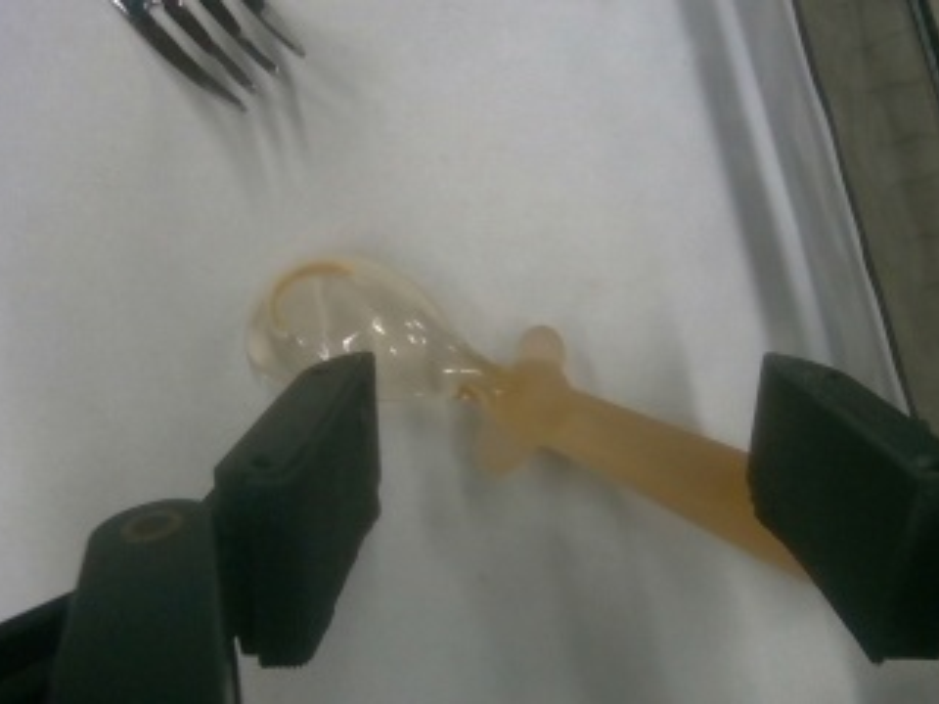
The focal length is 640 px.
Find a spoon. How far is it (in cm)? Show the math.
Position in the image: (341, 306)
Edges: (521, 463), (563, 350)
Size in pixels = √((563 - 521)² + (463 - 350)²) = 121 px
Physical size ≈ 2.3 cm
Depth = focal length × physical size / size in pixels = 640 × 2.3 / 121 = 12.2 cm
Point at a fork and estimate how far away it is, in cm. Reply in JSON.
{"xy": [215, 86], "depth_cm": 12.5}
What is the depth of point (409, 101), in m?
0.127
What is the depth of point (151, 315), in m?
0.120
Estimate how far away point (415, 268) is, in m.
0.123
